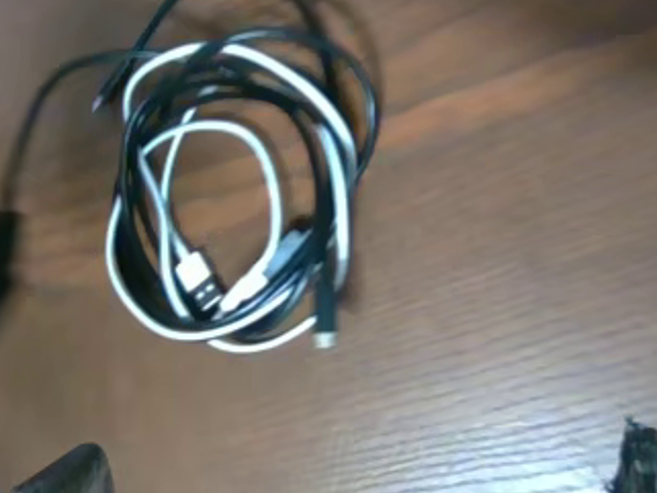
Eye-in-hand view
What's the camera-distance offset of the surface at (144, 473) beyond the surface at (430, 58)? 56 millimeters
What's the camera-distance offset of the surface at (76, 277) beyond the surface at (533, 13)? 93 millimeters
What's the camera-distance offset of the surface at (269, 262) beyond the surface at (518, 350)? 40 millimeters
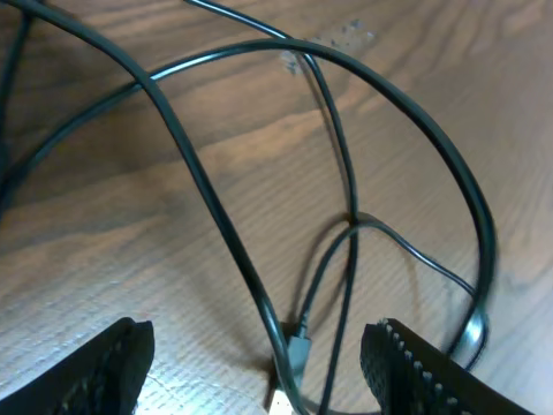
What's the camera-distance offset of the surface at (304, 78) beyond the surface at (85, 263)? 71 millimeters
What's the camera-distance offset of the surface at (544, 203) beyond the surface at (375, 73)? 141 millimeters
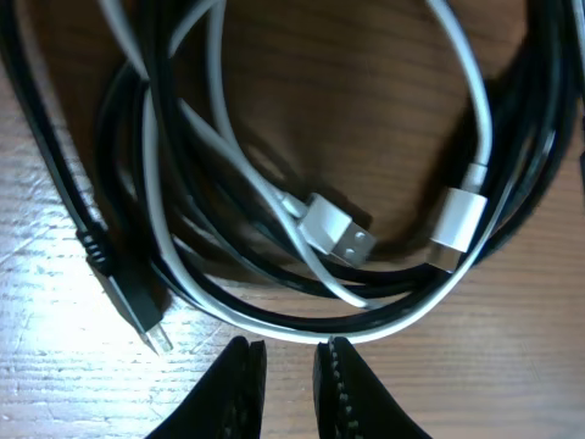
What's the camera-distance offset of the surface at (531, 295) beyond the surface at (349, 48)? 65 millimeters
What's the camera-distance offset of the surface at (583, 381) beyond the surface at (556, 259)? 49 millimeters
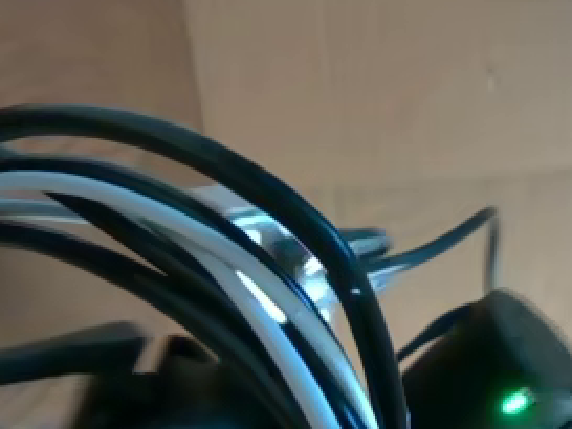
What's the camera-distance offset of the surface at (38, 375) beyond the surface at (313, 346)? 145 millimeters
